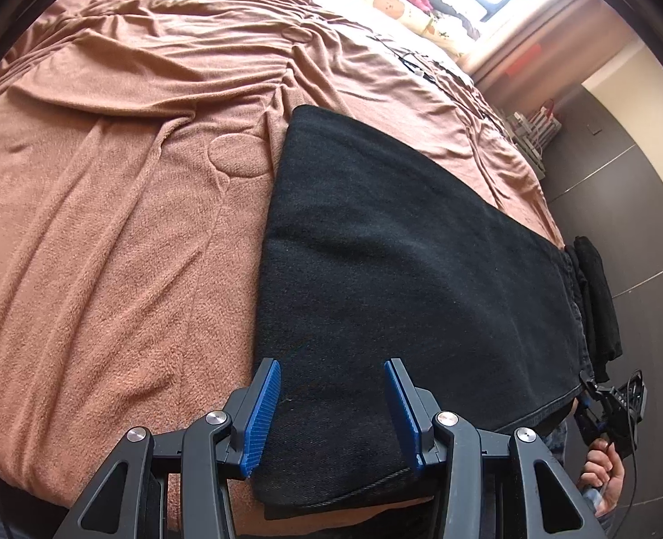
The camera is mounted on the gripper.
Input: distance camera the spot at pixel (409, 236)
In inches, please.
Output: 8.0 inches
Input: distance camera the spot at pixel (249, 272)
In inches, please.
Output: 6.2 inches
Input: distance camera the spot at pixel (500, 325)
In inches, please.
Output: 8.2 inches
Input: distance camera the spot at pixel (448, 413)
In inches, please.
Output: 2.9 inches
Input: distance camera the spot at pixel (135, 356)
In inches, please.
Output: 4.1 inches
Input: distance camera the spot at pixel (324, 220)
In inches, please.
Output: 6.8 inches
